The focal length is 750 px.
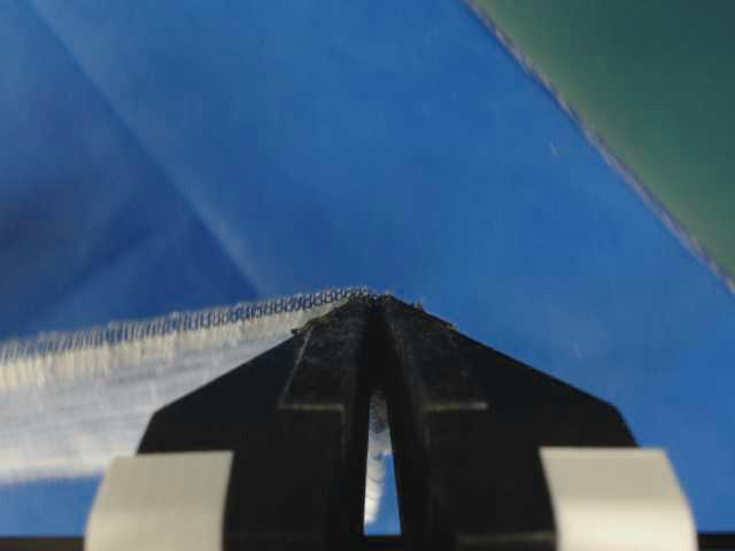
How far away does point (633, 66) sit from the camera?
336 millimetres

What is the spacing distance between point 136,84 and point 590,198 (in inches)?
8.18

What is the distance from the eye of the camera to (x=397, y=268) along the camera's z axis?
1.022ft

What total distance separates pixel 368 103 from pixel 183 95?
0.082 meters

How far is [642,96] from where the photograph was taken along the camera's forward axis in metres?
0.335

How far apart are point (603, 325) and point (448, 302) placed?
0.214ft

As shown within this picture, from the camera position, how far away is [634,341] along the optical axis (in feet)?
1.013

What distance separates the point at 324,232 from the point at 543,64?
13.2 centimetres

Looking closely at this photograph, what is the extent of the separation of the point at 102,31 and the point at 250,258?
0.129 metres

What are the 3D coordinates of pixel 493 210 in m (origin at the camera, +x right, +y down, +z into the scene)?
(0.056, -0.034, 0.322)

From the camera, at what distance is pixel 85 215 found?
0.319 m

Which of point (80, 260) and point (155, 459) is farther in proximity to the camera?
point (80, 260)

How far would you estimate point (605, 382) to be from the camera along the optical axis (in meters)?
0.303

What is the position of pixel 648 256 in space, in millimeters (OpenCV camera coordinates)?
(123, -14, 322)

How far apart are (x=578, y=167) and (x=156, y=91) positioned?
0.191 m

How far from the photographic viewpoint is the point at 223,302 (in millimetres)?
307

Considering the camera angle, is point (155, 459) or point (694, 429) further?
point (694, 429)

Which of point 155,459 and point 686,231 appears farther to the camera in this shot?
point 686,231

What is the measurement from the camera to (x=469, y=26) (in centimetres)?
34.9

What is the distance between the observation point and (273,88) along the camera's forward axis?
1.097 ft

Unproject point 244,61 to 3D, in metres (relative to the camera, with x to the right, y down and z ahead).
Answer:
(-0.053, -0.103, 0.337)
